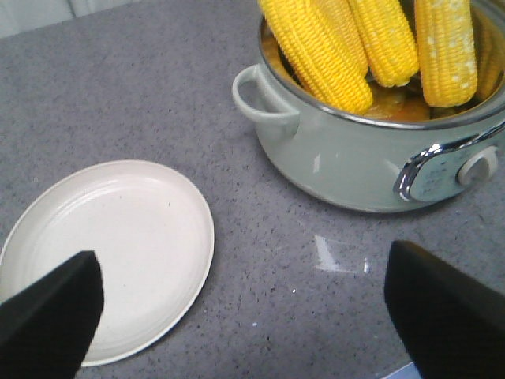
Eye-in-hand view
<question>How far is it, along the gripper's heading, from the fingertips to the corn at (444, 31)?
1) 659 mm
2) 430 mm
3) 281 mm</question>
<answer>3)</answer>
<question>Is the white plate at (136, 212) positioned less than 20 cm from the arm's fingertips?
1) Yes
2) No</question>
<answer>2)</answer>
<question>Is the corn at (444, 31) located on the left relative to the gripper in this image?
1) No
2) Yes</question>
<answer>1)</answer>
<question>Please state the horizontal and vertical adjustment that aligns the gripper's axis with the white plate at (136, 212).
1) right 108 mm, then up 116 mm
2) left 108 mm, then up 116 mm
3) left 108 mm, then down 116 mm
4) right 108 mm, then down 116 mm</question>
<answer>3)</answer>
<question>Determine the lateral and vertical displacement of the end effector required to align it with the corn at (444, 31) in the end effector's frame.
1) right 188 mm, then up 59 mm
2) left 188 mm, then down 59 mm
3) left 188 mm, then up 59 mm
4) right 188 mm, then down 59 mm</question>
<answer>1)</answer>
